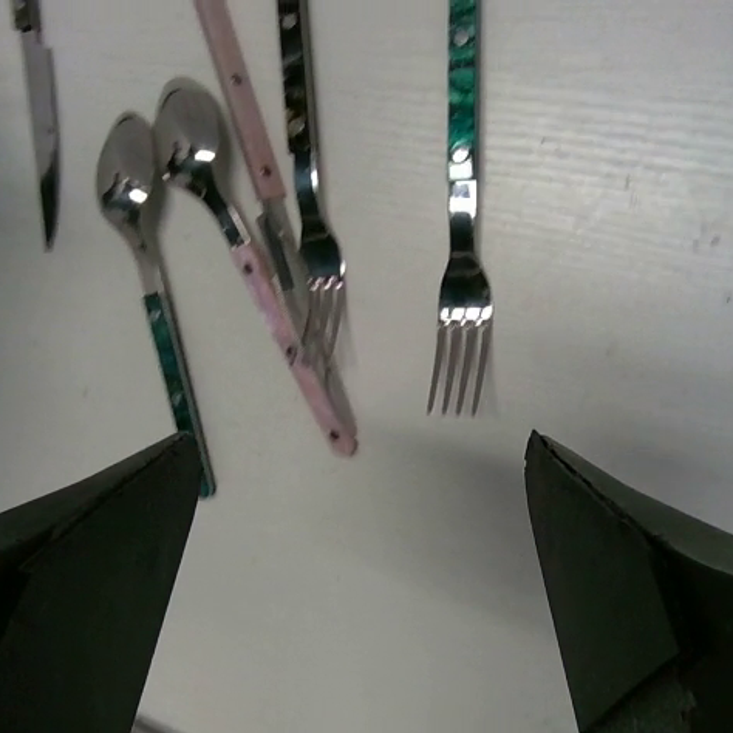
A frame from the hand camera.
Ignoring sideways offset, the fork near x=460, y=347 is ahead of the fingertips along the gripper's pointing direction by 10.4 cm.
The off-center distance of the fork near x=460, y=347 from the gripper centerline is 3.9 cm to the right.
